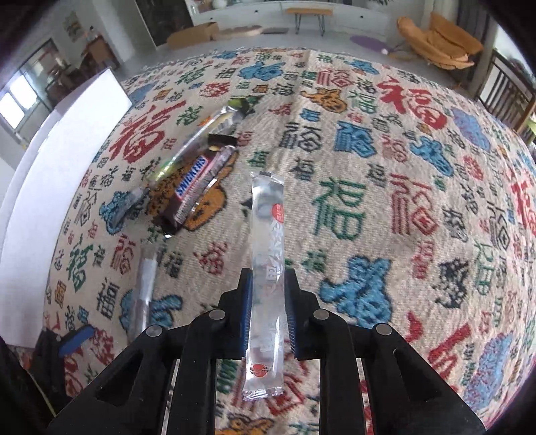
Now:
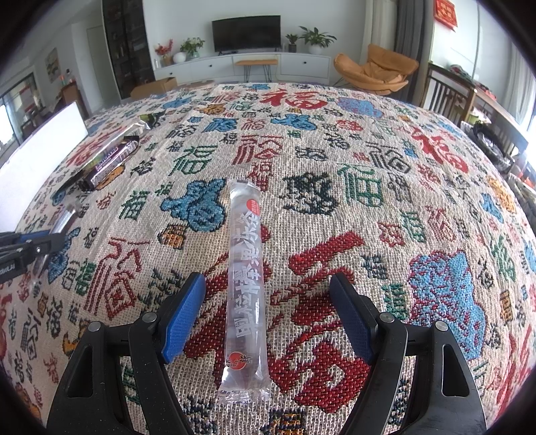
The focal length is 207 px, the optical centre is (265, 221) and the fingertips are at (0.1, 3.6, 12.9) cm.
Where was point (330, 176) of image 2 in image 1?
[469, 265]
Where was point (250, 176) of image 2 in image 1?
[414, 260]
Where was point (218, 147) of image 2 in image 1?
[368, 190]
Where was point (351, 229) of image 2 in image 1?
[467, 320]
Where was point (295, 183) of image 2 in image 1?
[445, 271]
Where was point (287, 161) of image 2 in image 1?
[445, 243]
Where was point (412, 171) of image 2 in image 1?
[509, 246]
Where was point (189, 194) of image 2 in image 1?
[353, 278]
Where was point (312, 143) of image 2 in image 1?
[453, 201]
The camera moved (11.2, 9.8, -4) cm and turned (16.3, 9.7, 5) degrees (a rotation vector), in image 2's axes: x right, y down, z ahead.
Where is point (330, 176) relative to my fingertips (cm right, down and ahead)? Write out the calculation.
Same point in image 1: (469, 265)
Lens distortion: too large to triangulate
Estimated depth ≈ 16.9 cm
Right of the camera ≈ 5.6 cm
Down from the camera ≈ -3.9 cm
From the fingertips = (right, down, depth) − fingertips = (5.6, -3.9, 16.9) − (0.1, 3.6, 12.9) = (5.5, -7.5, 4.0) cm
Would closing now pinch that exact spot? no
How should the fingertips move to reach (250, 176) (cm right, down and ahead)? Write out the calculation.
Same point in image 1: (414, 260)
Lens distortion: too large to triangulate
Estimated depth ≈ 17.7 cm
Right of the camera ≈ -1.3 cm
Down from the camera ≈ -4.0 cm
From the fingertips = (right, down, depth) − fingertips = (-1.3, -4.0, 17.7) − (0.1, 3.6, 12.9) = (-1.4, -7.6, 4.8) cm
Would closing now pinch that exact spot? no
